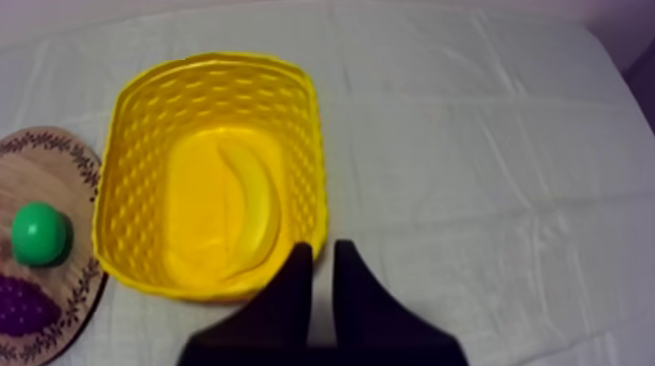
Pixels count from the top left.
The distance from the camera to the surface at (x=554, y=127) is 46.6 centimeters.
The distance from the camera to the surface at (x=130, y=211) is 30.6 centimeters.
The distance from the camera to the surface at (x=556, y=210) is 40.7 centimeters.
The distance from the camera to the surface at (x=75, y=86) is 43.6 centimeters.
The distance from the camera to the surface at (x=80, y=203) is 35.5 centimeters.
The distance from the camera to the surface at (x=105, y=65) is 45.3 centimeters.
